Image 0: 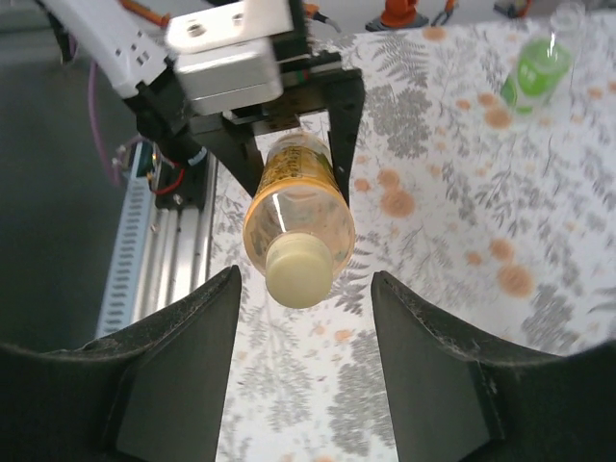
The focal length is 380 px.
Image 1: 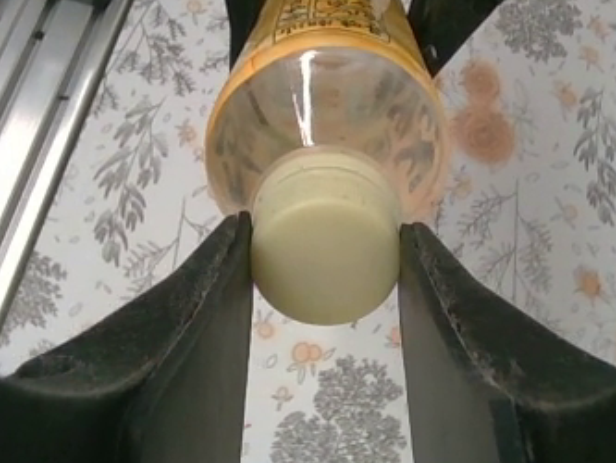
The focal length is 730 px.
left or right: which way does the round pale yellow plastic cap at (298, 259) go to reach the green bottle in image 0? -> right
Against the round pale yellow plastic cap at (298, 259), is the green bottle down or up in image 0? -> up
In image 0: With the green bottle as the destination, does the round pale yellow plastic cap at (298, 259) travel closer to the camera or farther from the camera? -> farther
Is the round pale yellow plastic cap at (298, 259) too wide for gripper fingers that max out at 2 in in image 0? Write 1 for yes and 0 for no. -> 0
